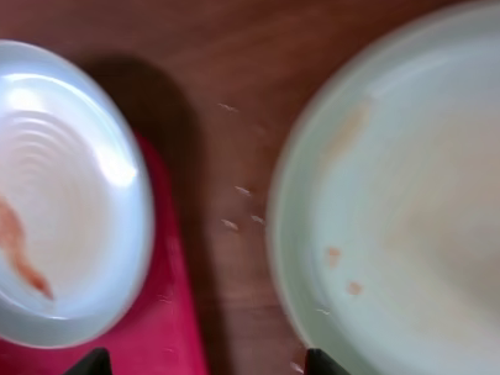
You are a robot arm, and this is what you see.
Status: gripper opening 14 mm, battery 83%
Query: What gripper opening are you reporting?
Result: My gripper opening is 14 mm.
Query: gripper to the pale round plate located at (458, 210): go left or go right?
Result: right
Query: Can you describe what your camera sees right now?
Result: Two pale round dishes with reddish food stains sit above a dark brown surface scattered with small crumbs, the smaller dish resting over a flat pinkish-red item.
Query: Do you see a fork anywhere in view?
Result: No, there's no fork.
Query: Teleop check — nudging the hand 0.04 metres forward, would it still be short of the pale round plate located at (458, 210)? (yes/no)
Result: Yes.
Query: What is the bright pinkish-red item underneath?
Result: It is under the smaller pale dish on the left.
